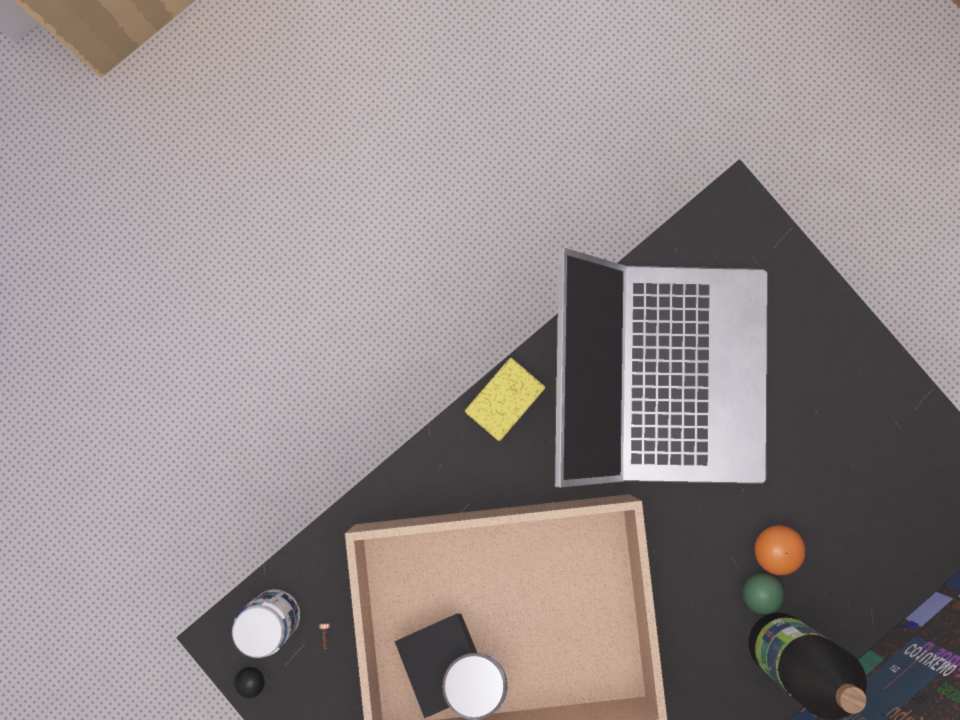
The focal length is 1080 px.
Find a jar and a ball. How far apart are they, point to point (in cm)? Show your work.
Jar: pixel (266, 623), depth ≈ 143.5 cm
Ball: pixel (763, 593), depth ≈ 151.0 cm
Gap across the image ≈ 67.9 cm
Depth gap = 151.0 - 143.5 = 7.5 cm
Total distance = sqrt(gap across the image^2 + depth gap^2) = sqrt(67.9^2 + 7.5^2) = 68.3 cm
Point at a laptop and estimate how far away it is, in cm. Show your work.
Position in the image: (660, 373)
Edge pixels: (660, 481), (662, 267)
Span in pixels = sqrt((662 - 660)^2 + (481 - 267)^2) = 214 px
Actual span ≈ 31.0 cm
Distance from the camera = focal length * actual span / span in pixels = 1080 * 31.0 / 214 = 156.4 cm
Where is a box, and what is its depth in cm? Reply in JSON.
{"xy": [434, 659], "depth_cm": 148.7}
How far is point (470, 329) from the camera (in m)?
2.24
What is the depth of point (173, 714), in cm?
220.0
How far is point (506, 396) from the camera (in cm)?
154.6
